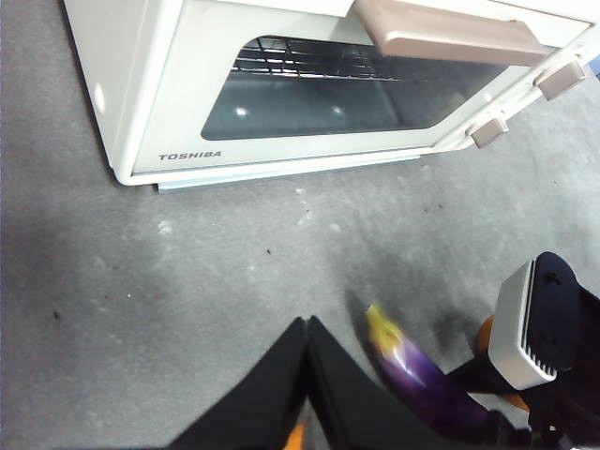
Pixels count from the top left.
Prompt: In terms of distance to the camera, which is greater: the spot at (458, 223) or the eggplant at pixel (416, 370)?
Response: spot at (458, 223)

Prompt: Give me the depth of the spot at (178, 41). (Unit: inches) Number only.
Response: 7.2

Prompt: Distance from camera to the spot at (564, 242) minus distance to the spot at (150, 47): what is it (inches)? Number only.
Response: 13.9

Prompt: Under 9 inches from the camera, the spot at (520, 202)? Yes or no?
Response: no

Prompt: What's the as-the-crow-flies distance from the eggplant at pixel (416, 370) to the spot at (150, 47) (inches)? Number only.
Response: 10.6

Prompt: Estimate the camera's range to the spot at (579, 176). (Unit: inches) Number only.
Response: 24.8

